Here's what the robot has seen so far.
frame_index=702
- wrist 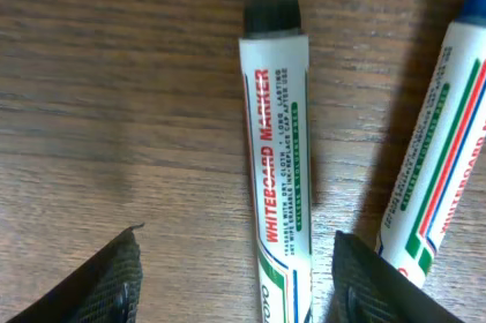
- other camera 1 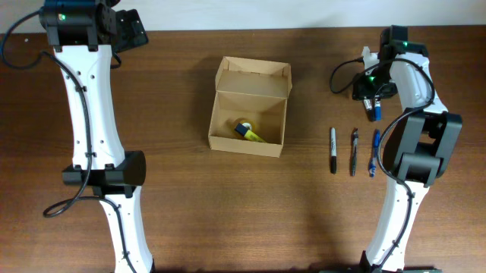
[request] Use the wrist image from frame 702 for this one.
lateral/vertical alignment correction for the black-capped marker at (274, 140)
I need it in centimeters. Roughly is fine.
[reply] Right 1 cm, up 3 cm.
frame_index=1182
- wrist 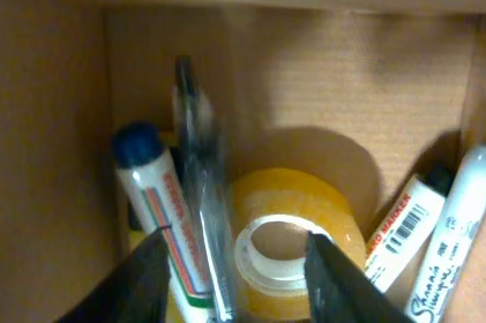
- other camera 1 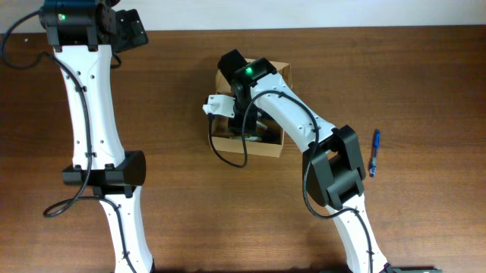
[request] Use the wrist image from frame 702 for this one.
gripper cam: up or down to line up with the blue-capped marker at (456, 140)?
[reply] Up.
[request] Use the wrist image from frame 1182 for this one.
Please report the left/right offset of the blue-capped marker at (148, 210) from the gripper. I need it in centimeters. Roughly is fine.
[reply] Left 3 cm.
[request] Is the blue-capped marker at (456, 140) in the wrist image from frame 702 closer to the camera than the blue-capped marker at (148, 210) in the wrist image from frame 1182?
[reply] Yes.
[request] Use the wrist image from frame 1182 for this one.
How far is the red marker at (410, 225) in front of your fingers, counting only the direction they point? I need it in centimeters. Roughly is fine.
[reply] 3 cm.
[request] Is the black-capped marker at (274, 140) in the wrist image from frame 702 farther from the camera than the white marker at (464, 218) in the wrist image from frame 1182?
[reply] No.
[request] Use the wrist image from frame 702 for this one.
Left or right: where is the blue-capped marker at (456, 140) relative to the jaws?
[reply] Right.
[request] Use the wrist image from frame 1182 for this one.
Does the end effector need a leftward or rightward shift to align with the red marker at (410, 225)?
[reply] Right.
